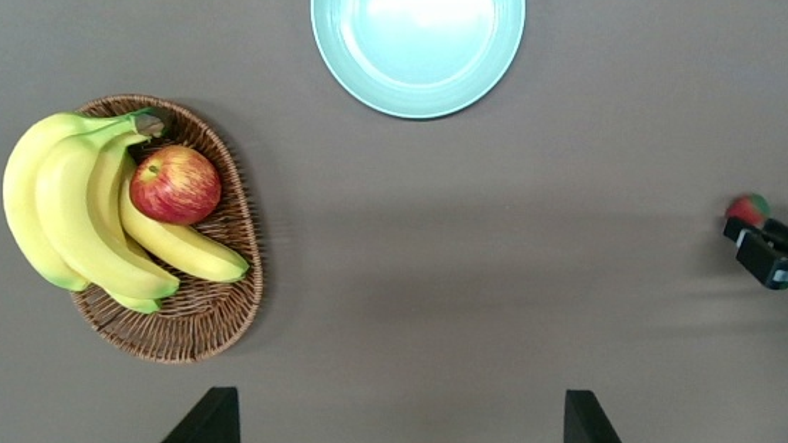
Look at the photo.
Hey, is the mint-green plate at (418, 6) within 70 centimeters of your fingertips right now? Return a boolean.
=> True
